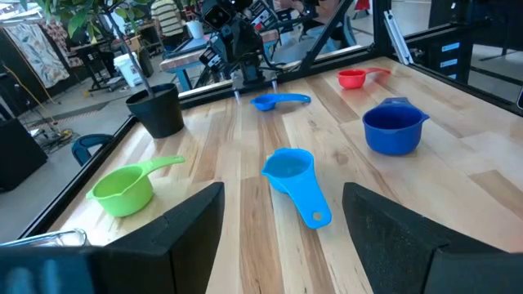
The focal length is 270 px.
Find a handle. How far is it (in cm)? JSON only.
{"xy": [149, 166], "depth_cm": 40.8}
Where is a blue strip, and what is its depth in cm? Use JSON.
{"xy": [453, 46], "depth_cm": 70.4}
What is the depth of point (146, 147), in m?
0.594
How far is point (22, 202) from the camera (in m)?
2.316
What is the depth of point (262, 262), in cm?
27.2
